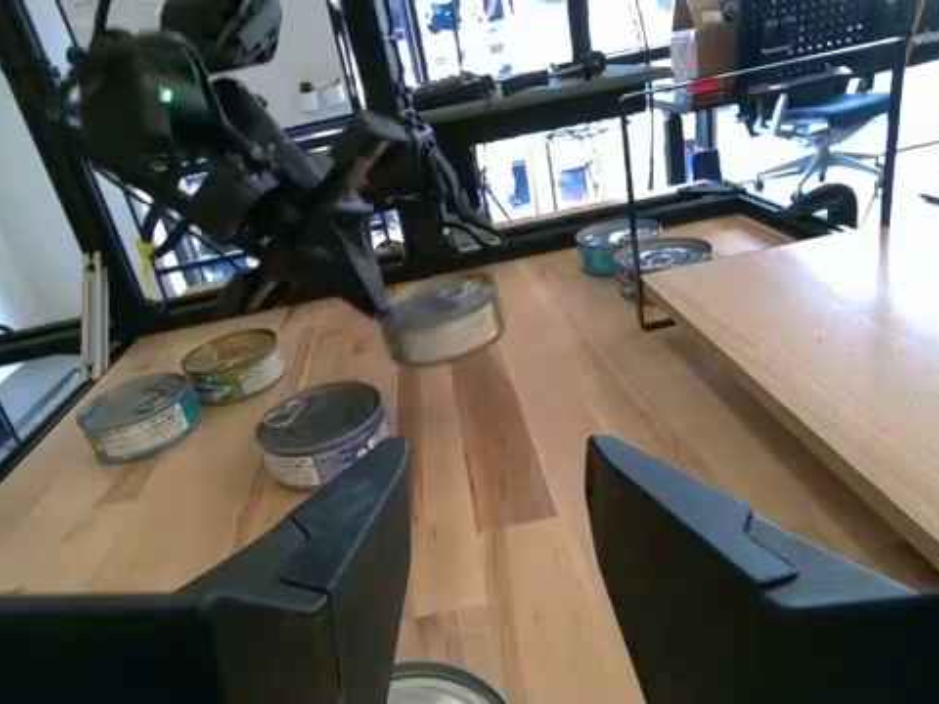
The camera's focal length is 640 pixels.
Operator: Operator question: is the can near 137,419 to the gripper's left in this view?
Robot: yes
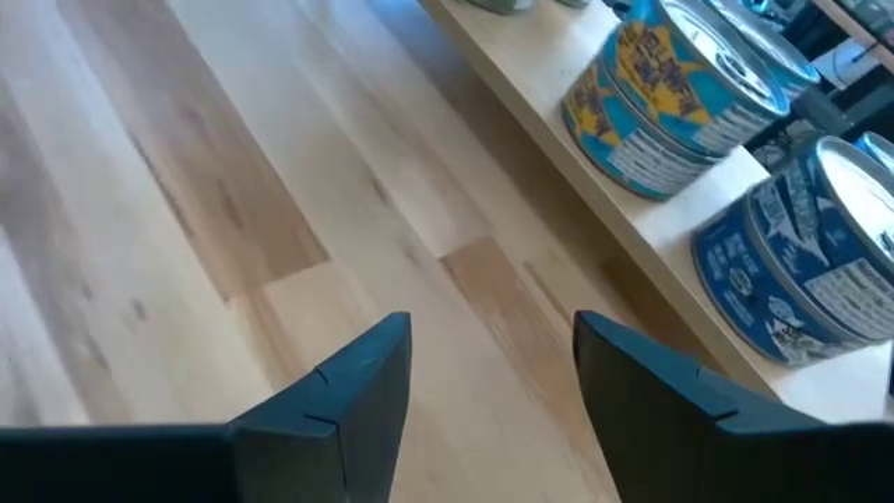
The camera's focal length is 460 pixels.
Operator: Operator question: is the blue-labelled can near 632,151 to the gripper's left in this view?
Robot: no
